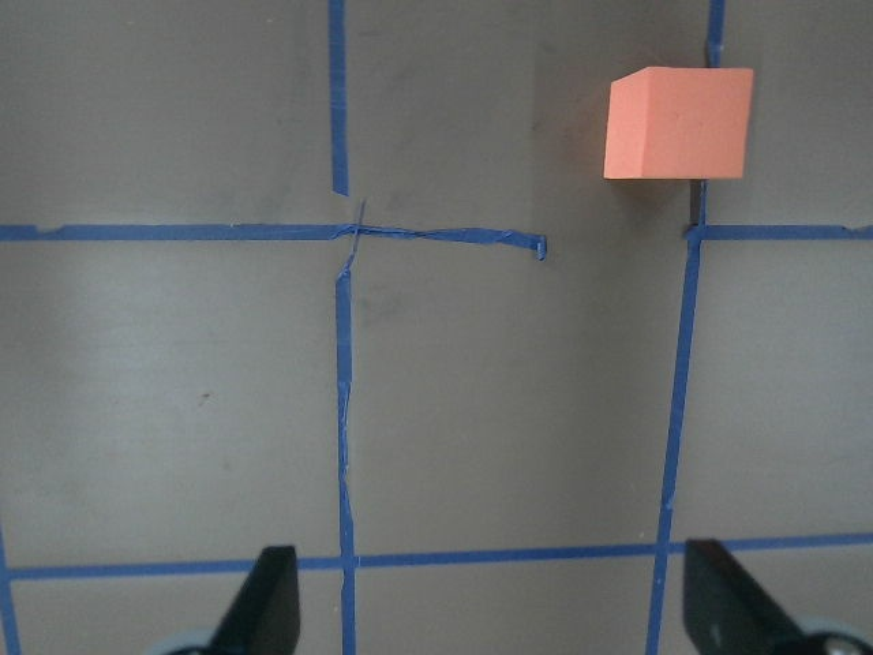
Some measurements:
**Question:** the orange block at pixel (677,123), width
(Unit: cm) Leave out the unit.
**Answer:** 8.0

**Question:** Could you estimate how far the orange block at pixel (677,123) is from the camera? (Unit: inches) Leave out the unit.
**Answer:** 13.8

